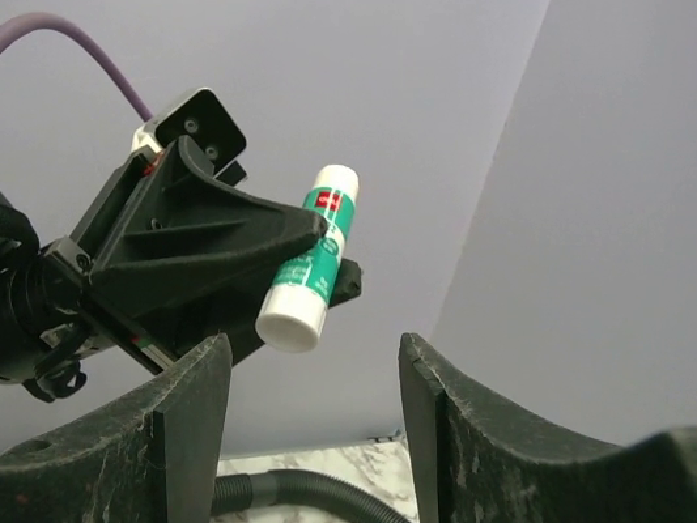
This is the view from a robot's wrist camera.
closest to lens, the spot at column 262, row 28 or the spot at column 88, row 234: The spot at column 88, row 234.
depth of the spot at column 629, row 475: 39 millimetres.
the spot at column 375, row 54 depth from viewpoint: 657 millimetres.
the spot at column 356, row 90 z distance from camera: 665 millimetres.
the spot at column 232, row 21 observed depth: 566 millimetres.
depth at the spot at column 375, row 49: 654 millimetres.
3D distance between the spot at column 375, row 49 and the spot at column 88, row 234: 541 millimetres.
